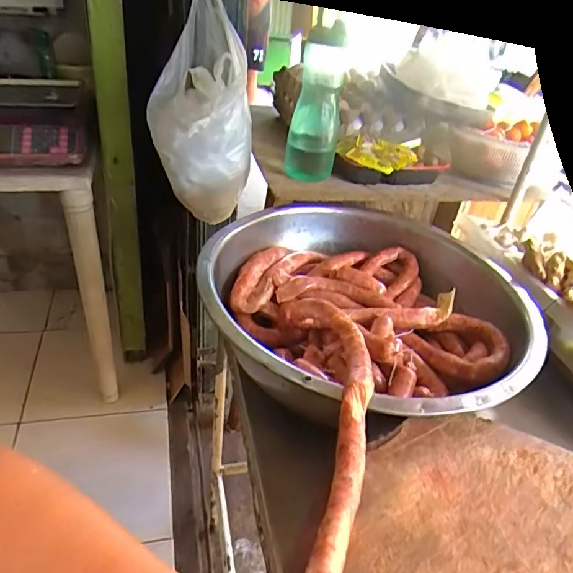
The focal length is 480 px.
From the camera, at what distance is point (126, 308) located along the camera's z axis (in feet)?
4.649

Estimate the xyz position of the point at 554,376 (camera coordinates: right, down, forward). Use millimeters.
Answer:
(400, 134, 724)

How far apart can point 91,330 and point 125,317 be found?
0.366ft

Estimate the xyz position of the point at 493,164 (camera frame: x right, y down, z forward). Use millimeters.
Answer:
(398, -235, 930)

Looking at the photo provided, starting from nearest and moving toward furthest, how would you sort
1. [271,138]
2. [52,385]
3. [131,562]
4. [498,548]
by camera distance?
[131,562] < [498,548] < [271,138] < [52,385]

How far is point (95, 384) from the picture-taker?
1.457 m

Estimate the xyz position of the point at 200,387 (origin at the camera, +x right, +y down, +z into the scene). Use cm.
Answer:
(-25.7, 30.4, 145.1)

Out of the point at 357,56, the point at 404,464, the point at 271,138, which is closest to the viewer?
the point at 404,464

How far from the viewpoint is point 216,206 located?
1.008 meters

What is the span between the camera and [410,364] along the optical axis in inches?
23.46

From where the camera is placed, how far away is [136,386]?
146.4 cm

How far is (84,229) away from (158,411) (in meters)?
0.583

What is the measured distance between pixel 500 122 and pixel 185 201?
661 mm

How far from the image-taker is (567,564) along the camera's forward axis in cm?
40.0

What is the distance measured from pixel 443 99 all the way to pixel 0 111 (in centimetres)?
83.9

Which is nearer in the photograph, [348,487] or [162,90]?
[348,487]

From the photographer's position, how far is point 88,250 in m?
1.274

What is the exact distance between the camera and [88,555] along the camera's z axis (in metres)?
0.272

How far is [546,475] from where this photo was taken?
0.469 m

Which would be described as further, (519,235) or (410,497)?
(519,235)

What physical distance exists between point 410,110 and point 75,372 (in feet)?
3.909

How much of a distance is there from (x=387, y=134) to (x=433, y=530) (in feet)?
2.615

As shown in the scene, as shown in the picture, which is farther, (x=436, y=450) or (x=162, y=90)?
(x=162, y=90)
